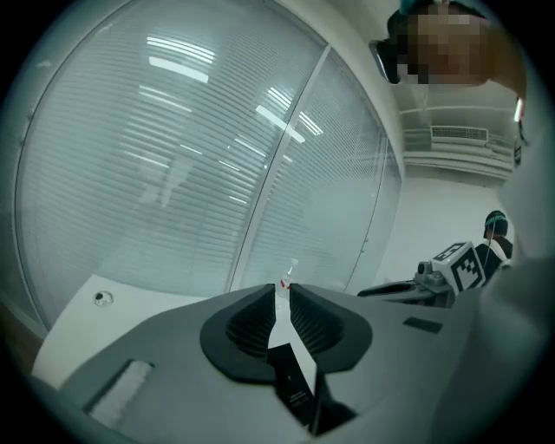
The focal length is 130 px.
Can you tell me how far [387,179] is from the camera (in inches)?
48.81

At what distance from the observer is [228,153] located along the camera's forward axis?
0.392 m

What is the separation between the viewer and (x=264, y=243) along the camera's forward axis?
21.64 inches

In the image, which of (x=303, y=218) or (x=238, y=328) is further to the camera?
(x=303, y=218)

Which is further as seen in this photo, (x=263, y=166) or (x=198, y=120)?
(x=263, y=166)

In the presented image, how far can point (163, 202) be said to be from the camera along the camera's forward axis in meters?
0.319

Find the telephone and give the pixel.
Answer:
[295, 377]

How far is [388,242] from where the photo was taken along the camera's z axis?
171.5cm

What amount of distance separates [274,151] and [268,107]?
183mm

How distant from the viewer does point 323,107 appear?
555mm

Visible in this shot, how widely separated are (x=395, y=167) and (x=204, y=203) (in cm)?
233.1

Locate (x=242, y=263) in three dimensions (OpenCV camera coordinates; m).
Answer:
(-0.135, 0.158, 0.470)

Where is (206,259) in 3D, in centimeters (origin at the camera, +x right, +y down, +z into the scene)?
(-25.9, 14.0, 43.1)

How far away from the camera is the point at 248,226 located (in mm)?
461

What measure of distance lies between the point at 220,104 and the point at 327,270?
1062 millimetres

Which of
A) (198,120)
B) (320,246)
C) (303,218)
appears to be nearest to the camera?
(198,120)

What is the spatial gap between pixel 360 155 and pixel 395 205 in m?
1.465

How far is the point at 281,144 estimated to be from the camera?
45.4cm
